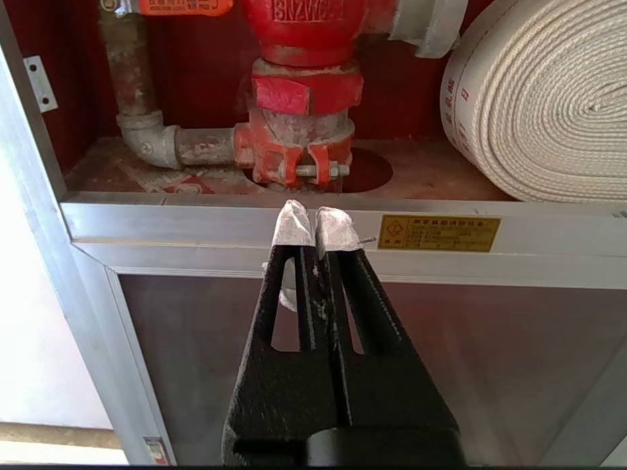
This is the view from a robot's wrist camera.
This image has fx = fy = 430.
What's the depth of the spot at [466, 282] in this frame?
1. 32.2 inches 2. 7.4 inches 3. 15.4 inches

3.

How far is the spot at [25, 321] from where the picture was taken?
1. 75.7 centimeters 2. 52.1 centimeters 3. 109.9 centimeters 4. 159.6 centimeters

1.

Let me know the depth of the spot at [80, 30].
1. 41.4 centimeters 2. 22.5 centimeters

1.

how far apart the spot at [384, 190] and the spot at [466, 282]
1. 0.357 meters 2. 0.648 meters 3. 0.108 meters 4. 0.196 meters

3.

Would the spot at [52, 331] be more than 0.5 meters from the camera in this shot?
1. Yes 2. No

1.

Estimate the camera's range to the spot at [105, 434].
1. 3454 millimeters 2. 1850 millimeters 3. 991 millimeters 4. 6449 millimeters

3.

